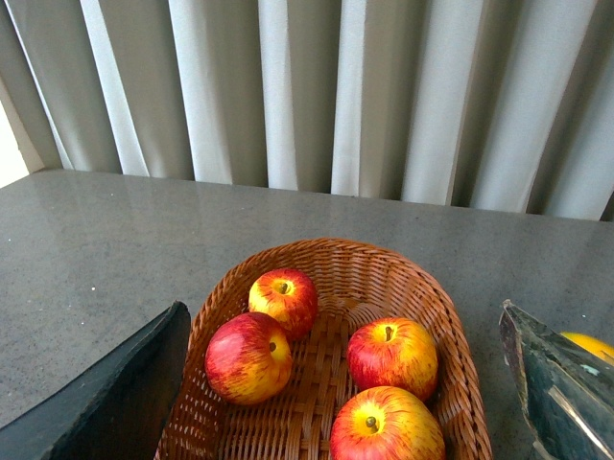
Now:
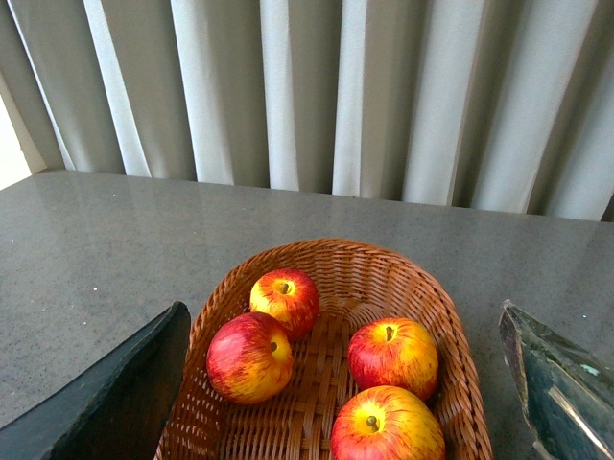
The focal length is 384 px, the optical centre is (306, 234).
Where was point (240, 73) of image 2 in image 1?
[238, 72]
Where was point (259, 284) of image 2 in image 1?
[258, 283]
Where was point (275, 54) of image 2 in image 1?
[274, 53]
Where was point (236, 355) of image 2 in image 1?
[235, 355]
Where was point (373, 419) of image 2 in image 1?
[373, 420]
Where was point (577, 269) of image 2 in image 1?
[576, 269]
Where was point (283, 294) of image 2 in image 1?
[282, 294]
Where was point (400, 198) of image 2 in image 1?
[399, 198]
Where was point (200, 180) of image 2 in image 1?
[198, 180]
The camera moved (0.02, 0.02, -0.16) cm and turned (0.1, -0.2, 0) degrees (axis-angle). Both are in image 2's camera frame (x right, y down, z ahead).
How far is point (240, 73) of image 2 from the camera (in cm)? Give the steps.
Match in image 1: (238, 72)
Lens distortion: small
With the camera's turn undone = (238, 72) rotated by (-0.1, 0.2, 0) degrees = (239, 73)
Disparity in x = 239 − 240 = -1 px, too small to triangulate
Depth by eye ≈ 65.2 cm
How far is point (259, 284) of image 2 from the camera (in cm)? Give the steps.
Match in image 1: (258, 283)
Lens distortion: small
With the camera's turn undone = (258, 283) rotated by (-0.1, 0.2, 0) degrees = (259, 284)
Disparity in x = 259 − 259 = 0 px, too small to triangulate
Depth by eye ≈ 37.6 cm
